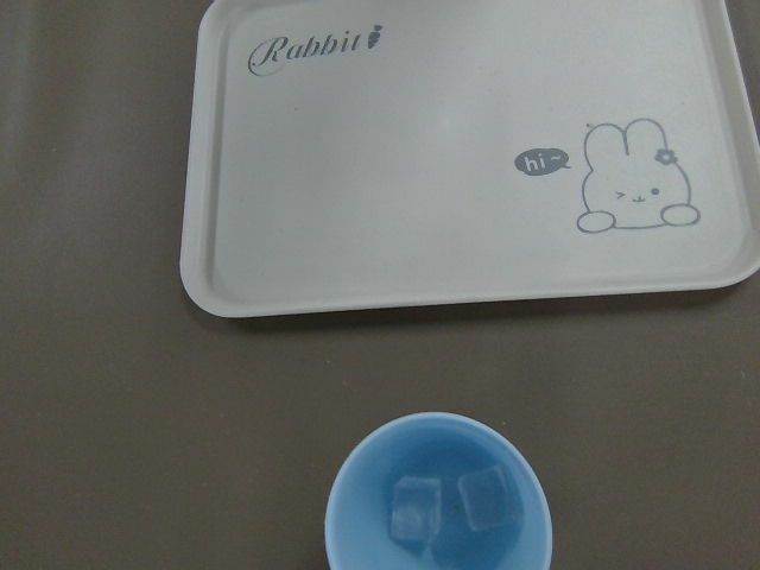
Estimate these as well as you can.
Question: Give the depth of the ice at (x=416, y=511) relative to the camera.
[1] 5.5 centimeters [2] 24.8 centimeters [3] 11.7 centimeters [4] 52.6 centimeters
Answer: 2

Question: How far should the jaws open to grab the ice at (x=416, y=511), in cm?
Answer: 2.2 centimeters

